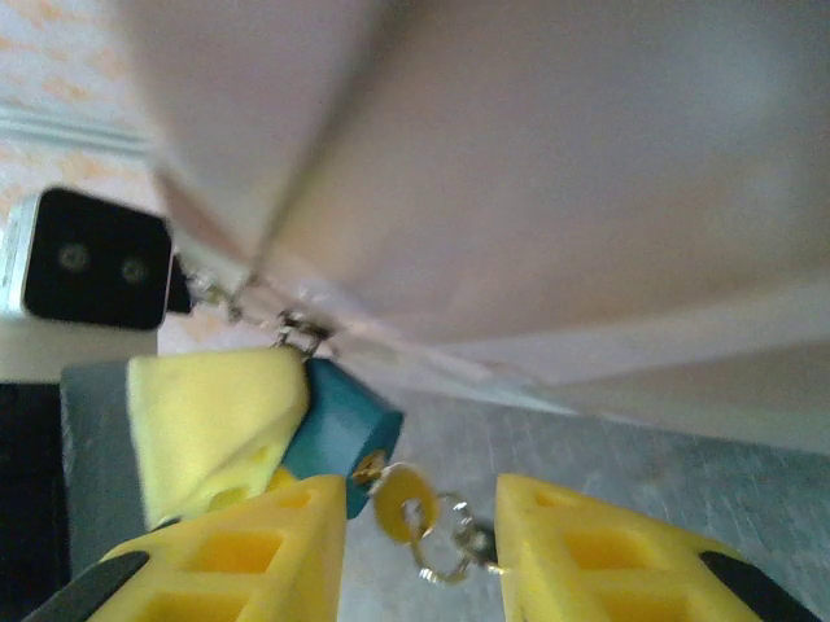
Input: gripper axis vs the bluish padlock at pixel x=340, y=434: inside 0.03 meters? Answer in JSON.
Output: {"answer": true}
Input: Report the horizontal and vertical correction that brings the gripper in line with the key at pixel x=401, y=503. Report lengths in m. Answer in JSON. Count right and up as positive.
Output: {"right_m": -0.004, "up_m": -0.002}
Input: In the approach direction, what's the distance between the fingertips and the bluish padlock at pixel x=340, y=434? Report lengths in m. Answer in JSON.
Output: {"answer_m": 0.008}
